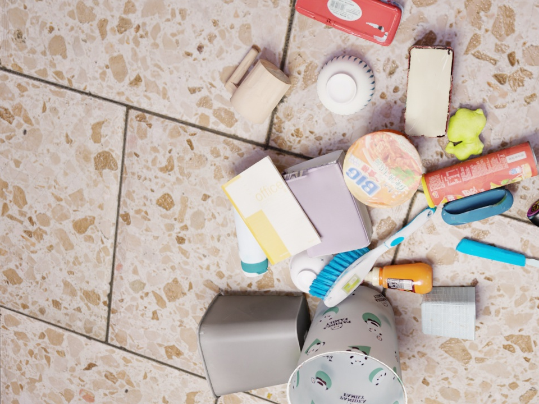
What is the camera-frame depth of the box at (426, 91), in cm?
97.4
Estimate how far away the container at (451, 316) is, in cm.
110.8
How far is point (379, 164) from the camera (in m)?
0.963
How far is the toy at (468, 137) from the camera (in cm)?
100.7
